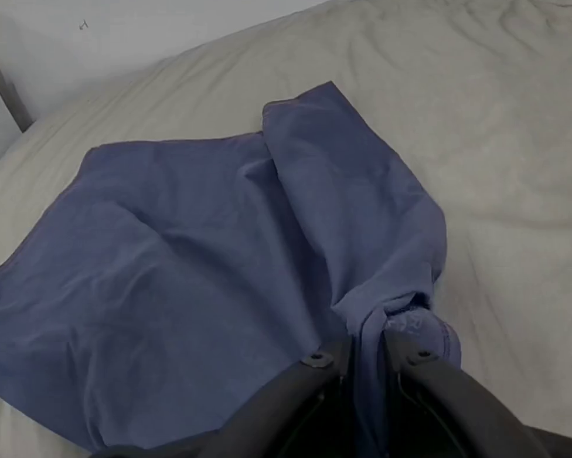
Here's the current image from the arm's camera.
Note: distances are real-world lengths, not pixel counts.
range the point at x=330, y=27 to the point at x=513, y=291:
65.8 cm
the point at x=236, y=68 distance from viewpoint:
61.3 cm
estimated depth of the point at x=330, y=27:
62.6 cm
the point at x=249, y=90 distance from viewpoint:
50.1 cm
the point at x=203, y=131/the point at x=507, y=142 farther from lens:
The point at x=203, y=131
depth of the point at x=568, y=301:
15.3 cm
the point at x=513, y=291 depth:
17.4 cm
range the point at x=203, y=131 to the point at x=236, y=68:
23.9 cm
